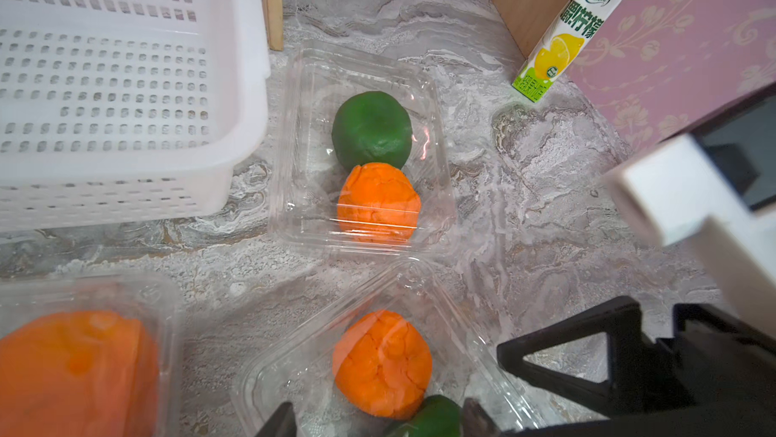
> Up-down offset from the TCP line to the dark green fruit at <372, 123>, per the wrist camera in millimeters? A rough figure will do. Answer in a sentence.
Seen from the wrist camera, the dark green fruit at <372, 123> sits off the gripper axis vertically, at 69 mm up.
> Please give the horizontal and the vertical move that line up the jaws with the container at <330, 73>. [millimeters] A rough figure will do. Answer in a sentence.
Relative to where the gripper currently aims, the container at <330, 73> lies 56 mm left and 110 mm up.
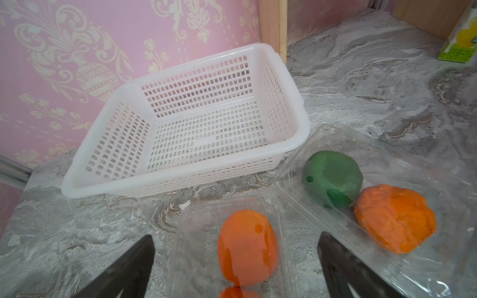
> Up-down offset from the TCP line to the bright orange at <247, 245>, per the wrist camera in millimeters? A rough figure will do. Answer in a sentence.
Seen from the wrist camera, the bright orange at <247, 245> sits off the gripper axis vertically, at 75 mm down.
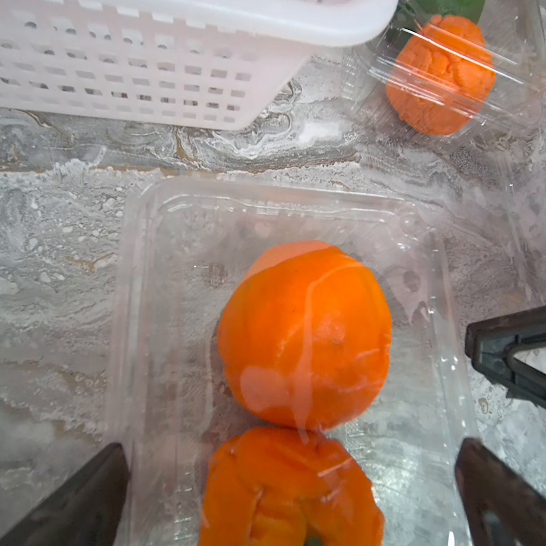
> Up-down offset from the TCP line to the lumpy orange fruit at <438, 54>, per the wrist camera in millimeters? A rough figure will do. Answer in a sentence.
Seen from the wrist camera, the lumpy orange fruit at <438, 54> sits off the gripper axis vertically, at 104 mm up.
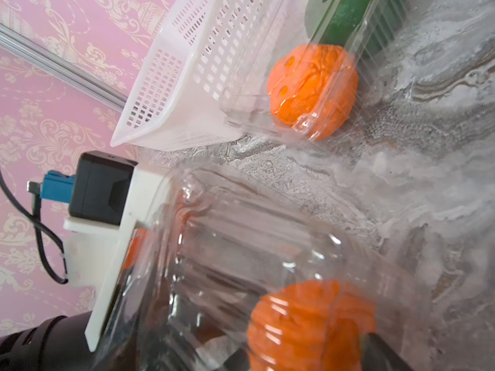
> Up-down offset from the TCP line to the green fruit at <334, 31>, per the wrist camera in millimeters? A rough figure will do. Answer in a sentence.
Seen from the wrist camera, the green fruit at <334, 31> sits off the gripper axis vertically, at 97 mm up.
